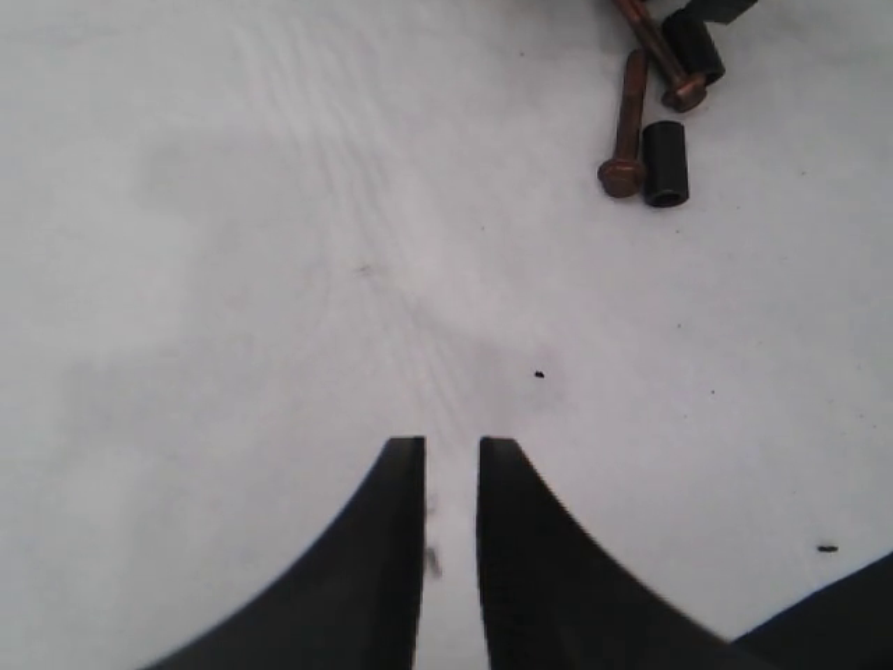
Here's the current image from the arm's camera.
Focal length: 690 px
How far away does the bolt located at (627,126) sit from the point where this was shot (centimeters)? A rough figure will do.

32

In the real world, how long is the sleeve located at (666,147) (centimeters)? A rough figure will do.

4

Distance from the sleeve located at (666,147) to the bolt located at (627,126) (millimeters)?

21

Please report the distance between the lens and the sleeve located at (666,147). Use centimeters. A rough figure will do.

31

